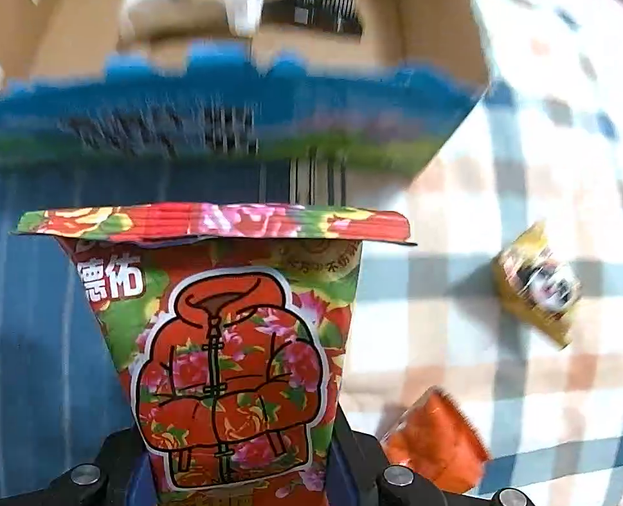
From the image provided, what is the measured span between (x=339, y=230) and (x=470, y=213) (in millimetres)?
233

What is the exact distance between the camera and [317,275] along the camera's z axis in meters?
0.080

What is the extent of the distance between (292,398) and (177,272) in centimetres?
3.7

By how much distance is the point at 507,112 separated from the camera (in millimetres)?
296

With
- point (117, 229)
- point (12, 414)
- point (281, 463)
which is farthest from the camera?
point (12, 414)

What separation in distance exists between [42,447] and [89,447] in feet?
0.153

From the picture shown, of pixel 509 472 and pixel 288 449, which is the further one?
pixel 509 472

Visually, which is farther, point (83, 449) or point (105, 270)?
point (83, 449)

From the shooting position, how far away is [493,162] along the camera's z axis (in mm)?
284

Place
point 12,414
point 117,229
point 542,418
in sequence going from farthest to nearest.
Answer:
point 542,418 → point 12,414 → point 117,229

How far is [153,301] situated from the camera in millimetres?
75

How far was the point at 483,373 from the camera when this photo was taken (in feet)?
0.871

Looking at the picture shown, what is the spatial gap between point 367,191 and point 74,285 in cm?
21.9

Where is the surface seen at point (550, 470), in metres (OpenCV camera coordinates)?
(0.228, 0.182, 0.270)

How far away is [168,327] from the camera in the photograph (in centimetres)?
7.7

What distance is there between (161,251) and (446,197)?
24.0cm

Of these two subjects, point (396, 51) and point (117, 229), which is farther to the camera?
point (396, 51)

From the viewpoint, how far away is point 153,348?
3.01 inches

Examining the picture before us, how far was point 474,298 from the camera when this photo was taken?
0.882 ft

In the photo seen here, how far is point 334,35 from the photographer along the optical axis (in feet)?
0.894

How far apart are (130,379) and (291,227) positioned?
4.8 centimetres

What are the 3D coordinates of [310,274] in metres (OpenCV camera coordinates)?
(0.000, 0.004, 0.080)

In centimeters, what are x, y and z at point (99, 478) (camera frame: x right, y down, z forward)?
(-4.3, 4.7, 6.5)
